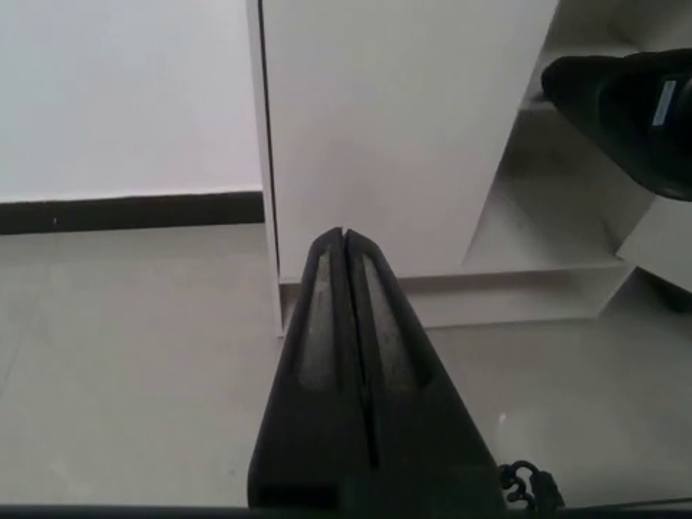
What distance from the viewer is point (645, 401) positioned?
0.657m

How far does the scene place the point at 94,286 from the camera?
67.4 centimetres

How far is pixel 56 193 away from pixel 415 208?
55.7 centimetres

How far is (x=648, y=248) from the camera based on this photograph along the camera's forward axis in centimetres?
58.1

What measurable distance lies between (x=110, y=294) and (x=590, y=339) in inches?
28.27

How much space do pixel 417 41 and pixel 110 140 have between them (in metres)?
0.480

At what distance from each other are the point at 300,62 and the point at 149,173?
1.373 feet

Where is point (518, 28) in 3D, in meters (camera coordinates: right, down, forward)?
(0.134, -0.183, 0.379)

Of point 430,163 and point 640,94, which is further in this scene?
point 430,163

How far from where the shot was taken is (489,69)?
40.2 cm

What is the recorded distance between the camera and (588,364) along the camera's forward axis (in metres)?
0.686

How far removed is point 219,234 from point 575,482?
60.1 centimetres

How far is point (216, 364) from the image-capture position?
0.624m

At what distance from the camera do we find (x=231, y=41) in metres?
0.577

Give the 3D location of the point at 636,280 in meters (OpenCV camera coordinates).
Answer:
(0.461, 0.034, 0.780)

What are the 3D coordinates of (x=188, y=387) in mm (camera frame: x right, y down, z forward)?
(-213, 170, 600)

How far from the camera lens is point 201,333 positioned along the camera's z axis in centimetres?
64.7

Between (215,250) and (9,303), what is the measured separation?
31.5cm

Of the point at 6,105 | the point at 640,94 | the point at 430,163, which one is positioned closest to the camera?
the point at 640,94

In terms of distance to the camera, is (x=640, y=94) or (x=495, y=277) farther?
(x=495, y=277)

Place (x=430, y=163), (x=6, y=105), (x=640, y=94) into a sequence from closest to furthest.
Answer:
1. (x=640, y=94)
2. (x=430, y=163)
3. (x=6, y=105)

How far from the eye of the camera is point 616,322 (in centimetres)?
73.4

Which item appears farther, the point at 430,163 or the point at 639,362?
the point at 639,362
